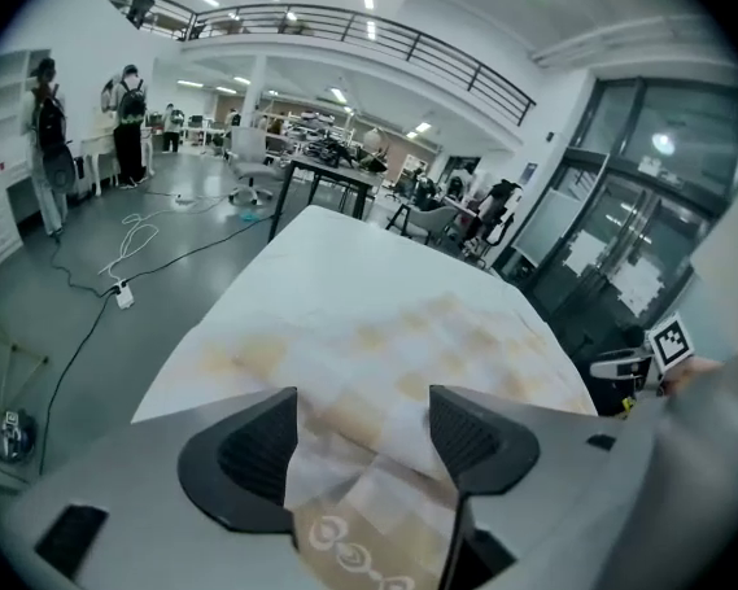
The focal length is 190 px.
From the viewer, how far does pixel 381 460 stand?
12.1 cm

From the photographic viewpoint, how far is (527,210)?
2.683 metres

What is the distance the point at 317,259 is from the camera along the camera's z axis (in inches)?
10.93

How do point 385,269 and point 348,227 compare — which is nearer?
point 385,269

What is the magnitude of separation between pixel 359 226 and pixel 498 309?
1.224 ft

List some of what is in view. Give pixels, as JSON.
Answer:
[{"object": "railing", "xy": [374, 33]}]

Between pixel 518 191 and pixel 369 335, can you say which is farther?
pixel 518 191

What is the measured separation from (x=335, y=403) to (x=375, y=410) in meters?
0.035

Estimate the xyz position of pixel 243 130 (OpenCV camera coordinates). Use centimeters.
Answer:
(-142.8, -189.7, 159.2)

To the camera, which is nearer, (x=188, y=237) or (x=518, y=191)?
(x=188, y=237)

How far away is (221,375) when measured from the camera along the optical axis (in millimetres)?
120

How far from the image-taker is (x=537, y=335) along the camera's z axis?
386 mm

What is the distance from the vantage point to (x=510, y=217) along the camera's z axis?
261.0 centimetres

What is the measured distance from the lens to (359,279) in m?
0.282

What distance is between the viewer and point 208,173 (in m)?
2.355

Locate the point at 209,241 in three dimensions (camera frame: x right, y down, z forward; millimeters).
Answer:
(-1269, -427, 1265)

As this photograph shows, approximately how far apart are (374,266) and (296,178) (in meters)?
3.860

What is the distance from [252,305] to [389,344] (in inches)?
5.94
